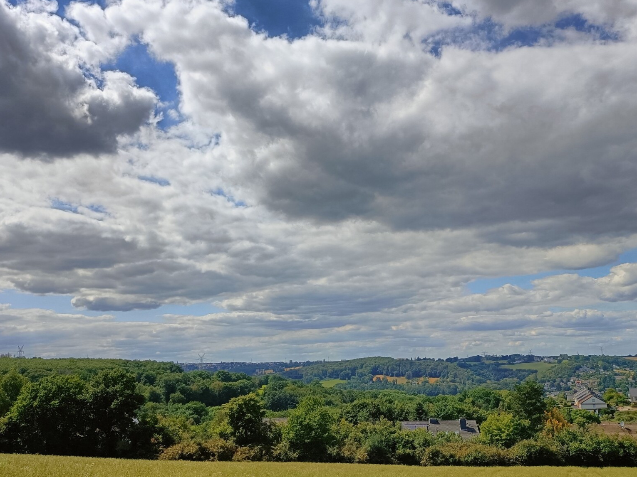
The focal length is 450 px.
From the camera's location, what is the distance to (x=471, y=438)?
62.4 m

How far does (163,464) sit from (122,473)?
1266cm

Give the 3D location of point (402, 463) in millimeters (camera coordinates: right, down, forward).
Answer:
(9371, 25283, 49701)

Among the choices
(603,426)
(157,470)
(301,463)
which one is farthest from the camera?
(603,426)

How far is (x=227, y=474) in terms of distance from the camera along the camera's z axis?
1002 inches

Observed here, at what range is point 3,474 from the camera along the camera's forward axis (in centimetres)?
1307

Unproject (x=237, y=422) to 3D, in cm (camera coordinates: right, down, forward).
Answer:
(-962, 2195, 5236)

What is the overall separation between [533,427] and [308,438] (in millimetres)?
47521

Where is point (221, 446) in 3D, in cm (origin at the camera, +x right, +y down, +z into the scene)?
(-985, 2112, 4459)

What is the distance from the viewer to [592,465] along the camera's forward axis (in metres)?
50.1

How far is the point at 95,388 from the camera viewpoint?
1835 inches

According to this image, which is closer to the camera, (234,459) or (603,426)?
(234,459)

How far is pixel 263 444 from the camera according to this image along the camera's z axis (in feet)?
169

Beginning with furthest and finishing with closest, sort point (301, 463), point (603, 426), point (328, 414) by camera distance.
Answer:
point (603, 426) → point (328, 414) → point (301, 463)

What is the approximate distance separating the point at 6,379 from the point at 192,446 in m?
51.1

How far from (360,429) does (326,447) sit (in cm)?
869

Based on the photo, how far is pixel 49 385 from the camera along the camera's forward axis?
46.0 meters

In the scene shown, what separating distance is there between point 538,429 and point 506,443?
53.4 feet

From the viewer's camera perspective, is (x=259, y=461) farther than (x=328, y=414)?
No

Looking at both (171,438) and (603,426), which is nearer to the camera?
(171,438)

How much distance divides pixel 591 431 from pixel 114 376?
189 ft

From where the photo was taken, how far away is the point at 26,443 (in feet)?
144

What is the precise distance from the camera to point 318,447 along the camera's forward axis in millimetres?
50807
